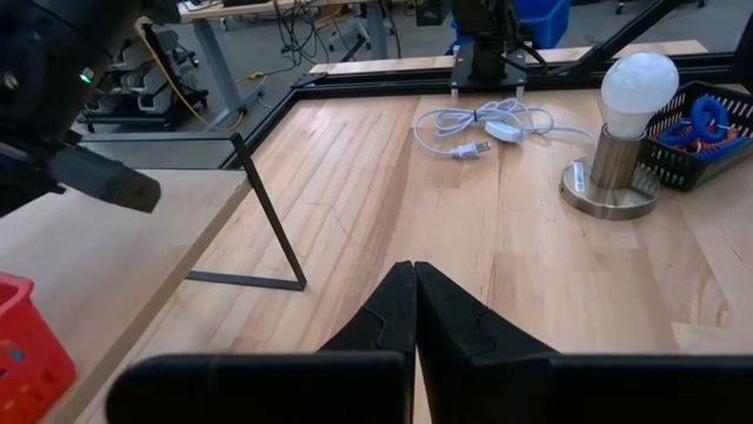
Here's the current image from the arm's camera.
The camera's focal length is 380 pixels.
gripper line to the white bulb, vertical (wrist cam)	0.056 meters up.
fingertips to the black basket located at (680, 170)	0.427 meters.
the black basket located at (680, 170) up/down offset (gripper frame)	0.035 meters down.
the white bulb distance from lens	0.334 meters.
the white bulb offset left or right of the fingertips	0.221 meters to the right.
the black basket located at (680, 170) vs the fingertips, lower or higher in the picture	Higher.
